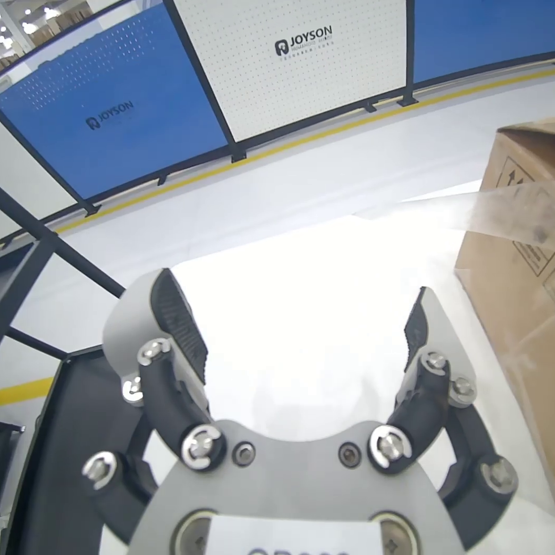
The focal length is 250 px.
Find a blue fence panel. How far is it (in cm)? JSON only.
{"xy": [109, 115], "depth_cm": 175.8}
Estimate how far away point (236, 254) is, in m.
0.41
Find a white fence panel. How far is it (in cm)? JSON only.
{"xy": [305, 46], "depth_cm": 165.7}
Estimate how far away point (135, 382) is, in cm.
8.2
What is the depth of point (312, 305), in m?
0.32
